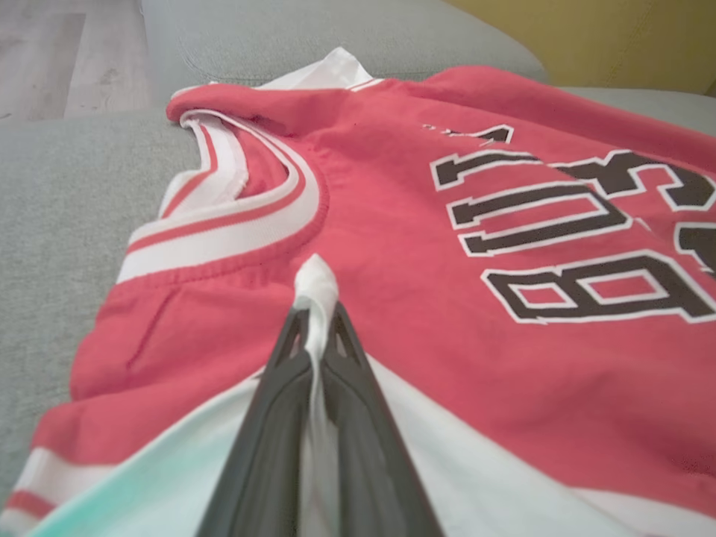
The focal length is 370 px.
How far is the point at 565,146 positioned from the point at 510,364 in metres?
0.153

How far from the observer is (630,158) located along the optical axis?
0.656 feet

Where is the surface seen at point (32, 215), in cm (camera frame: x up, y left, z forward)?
(2.3, 13.8, 13.9)

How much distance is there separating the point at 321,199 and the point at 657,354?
0.128 metres

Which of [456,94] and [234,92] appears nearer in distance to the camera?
[234,92]

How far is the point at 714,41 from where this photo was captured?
574mm

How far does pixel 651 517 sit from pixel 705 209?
0.156 m

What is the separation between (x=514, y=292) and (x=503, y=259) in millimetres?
15

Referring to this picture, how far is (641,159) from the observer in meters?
0.198

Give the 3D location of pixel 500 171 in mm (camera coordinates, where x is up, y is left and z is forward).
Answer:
(39, -58, 157)

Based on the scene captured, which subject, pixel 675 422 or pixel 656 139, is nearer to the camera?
pixel 675 422

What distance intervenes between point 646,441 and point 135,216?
0.623 feet

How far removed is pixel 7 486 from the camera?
0.245 ft

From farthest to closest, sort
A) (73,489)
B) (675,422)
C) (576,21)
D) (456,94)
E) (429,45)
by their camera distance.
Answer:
(576,21), (429,45), (456,94), (675,422), (73,489)

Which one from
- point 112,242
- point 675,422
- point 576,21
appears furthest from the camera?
point 576,21

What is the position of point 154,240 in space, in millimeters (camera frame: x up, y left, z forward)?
(9, 65, 111)

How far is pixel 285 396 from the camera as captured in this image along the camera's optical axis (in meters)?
0.070

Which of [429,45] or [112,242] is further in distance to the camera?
[429,45]

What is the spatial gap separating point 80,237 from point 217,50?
37.1 centimetres

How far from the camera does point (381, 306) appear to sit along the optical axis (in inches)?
4.88

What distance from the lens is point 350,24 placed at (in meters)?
0.488

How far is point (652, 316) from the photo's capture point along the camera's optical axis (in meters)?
0.128

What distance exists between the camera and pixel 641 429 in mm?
101
